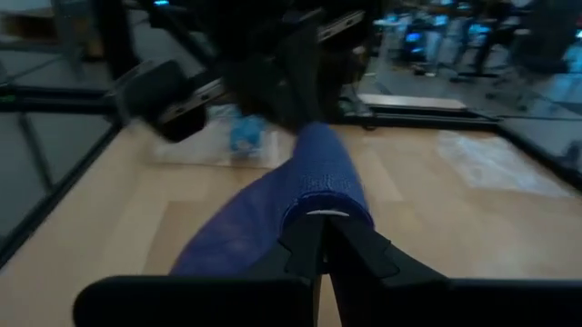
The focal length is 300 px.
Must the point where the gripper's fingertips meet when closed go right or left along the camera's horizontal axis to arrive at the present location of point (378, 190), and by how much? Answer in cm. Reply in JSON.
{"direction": "right", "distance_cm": 10.6}

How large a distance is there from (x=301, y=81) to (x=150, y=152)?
32.5cm

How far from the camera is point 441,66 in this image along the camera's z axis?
4.193 meters

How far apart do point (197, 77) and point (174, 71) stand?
21 millimetres

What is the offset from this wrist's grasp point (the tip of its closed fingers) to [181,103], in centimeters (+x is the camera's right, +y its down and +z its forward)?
(-8.3, -5.8, 8.1)

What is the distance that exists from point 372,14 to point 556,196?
42.0 centimetres

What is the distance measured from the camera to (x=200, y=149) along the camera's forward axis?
1.436 feet

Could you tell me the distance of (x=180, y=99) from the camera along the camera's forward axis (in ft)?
0.616

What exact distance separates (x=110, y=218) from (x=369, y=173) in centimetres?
33.7

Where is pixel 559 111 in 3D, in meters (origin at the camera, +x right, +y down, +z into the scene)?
(2.955, -0.593, 3.251)

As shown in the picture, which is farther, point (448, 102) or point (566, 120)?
point (566, 120)

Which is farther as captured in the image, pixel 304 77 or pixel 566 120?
pixel 566 120

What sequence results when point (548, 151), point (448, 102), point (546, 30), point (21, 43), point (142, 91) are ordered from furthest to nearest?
point (546, 30)
point (21, 43)
point (448, 102)
point (548, 151)
point (142, 91)

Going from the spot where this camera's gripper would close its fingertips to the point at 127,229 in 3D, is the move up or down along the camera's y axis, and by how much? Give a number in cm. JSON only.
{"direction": "down", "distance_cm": 4.9}

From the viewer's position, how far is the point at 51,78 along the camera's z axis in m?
2.654

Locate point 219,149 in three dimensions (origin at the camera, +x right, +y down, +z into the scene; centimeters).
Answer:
(-11.0, -2.2, 43.8)

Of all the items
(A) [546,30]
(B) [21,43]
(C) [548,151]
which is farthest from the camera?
(A) [546,30]

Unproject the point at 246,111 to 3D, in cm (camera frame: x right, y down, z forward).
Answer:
(-3.4, -3.9, 21.5)

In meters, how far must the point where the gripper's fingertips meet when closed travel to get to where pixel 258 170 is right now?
0.314

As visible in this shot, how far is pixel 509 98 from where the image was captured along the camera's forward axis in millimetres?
3463

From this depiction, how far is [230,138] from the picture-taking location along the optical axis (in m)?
0.445

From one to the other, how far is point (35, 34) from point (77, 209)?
274.7cm

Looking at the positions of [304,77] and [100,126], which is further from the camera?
[100,126]

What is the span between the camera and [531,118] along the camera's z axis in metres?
3.019

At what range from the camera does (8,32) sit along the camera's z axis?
216.4 cm

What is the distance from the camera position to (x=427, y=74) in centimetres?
402.1

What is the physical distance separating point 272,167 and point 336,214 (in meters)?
0.335
